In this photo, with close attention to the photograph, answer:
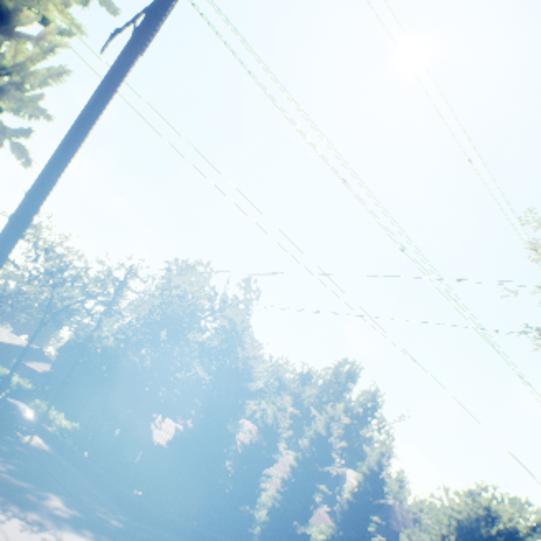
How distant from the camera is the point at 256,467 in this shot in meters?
29.2

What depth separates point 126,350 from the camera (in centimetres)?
3338

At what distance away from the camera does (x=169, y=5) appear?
6.91m

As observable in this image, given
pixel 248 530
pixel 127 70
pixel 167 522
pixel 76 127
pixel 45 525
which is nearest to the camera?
pixel 76 127

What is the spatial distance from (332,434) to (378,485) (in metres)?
6.23

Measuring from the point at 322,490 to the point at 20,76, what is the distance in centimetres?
3271

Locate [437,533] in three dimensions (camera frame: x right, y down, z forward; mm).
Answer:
(3593, 5789, 11469)

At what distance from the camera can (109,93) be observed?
6.37 meters

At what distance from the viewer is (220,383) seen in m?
28.0

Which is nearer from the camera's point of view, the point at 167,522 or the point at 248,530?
the point at 167,522

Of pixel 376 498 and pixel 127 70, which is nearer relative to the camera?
pixel 127 70

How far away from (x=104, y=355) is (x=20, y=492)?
13.6m

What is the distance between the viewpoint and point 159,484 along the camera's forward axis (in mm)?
25532

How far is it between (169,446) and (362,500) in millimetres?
15149

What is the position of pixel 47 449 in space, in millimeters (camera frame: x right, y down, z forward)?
(-13284, 10667, 29124)

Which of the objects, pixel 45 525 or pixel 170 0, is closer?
pixel 170 0

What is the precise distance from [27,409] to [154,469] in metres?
9.38

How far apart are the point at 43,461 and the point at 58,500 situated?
6.90 m

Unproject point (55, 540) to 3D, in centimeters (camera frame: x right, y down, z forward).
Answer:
(-630, 790, 1413)

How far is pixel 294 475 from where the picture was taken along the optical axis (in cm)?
3202

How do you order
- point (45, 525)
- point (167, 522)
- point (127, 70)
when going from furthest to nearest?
point (167, 522) > point (45, 525) > point (127, 70)

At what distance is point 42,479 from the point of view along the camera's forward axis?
21.2 metres

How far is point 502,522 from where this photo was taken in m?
11.4
